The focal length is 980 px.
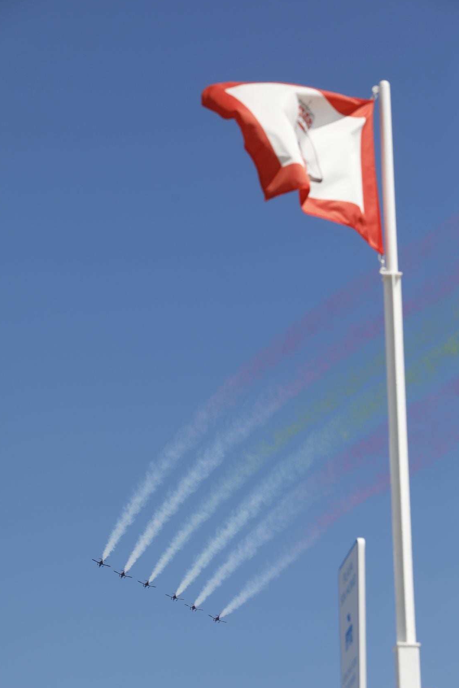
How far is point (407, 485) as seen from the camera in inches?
679

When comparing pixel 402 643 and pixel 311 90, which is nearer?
pixel 402 643

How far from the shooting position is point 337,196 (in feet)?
65.0

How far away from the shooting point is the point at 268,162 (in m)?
19.5

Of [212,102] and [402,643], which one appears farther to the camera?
[212,102]

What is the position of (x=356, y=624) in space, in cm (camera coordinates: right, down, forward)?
(249, 552, 1913)

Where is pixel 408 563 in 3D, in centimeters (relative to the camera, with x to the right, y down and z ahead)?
(307, 377, 1670)

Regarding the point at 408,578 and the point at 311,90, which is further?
the point at 311,90

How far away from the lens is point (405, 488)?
56.4ft

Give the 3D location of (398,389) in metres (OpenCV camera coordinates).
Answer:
(3.11, 0.83, 17.95)

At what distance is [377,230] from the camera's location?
19.9 meters

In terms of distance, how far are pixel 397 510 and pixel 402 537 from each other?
49cm

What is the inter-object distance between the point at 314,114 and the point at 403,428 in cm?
706

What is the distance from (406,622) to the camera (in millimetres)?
16166

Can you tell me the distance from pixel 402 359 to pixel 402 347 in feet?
1.00

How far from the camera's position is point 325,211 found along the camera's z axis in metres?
19.6

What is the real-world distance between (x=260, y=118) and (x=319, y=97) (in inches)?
57.8

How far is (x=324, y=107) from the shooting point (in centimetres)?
2052

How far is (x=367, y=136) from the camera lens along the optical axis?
20.8 m

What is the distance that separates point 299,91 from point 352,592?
1032 cm

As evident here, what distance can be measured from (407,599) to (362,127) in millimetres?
9895
